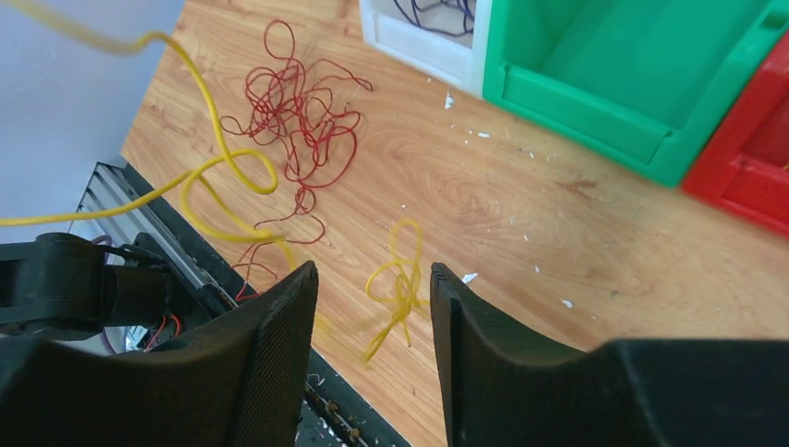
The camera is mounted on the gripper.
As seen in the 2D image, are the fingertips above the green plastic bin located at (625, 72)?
No.

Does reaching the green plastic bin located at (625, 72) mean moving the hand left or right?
Right, as far as I can tell.

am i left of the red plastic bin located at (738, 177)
yes

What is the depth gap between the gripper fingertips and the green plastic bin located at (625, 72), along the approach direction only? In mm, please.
Around 142 millimetres forward.

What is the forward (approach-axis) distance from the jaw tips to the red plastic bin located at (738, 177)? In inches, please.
Still 1.7 inches.

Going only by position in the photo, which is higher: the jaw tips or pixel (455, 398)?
In the photo, the jaw tips appear higher than pixel (455, 398).

